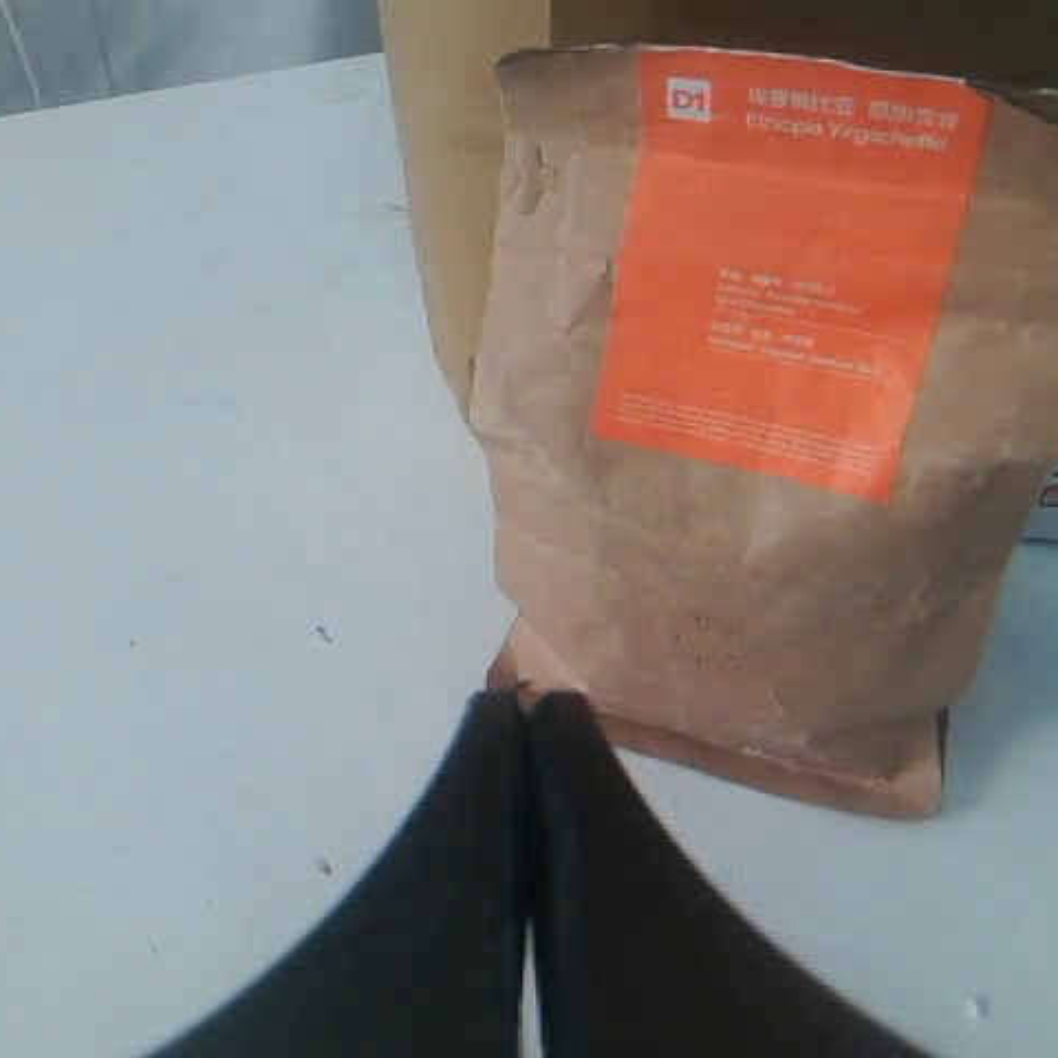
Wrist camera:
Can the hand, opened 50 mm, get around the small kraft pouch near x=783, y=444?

no

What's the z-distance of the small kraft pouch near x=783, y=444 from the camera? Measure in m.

0.223

